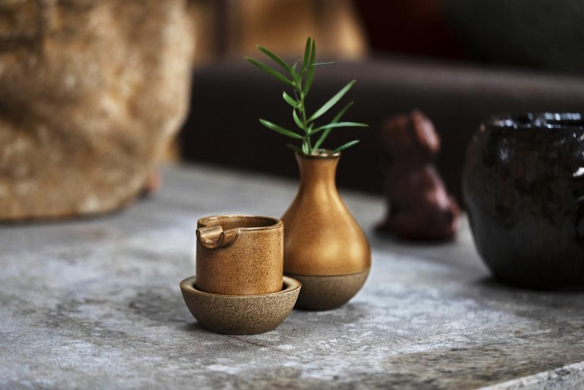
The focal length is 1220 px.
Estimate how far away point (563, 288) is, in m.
0.93
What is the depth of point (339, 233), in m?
0.85
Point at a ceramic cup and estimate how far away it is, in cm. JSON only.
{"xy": [239, 255], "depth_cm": 78.5}
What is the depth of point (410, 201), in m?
1.11
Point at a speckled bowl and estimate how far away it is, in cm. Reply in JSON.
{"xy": [240, 308], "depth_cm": 78.6}
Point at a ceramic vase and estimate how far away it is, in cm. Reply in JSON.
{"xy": [323, 238], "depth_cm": 84.8}
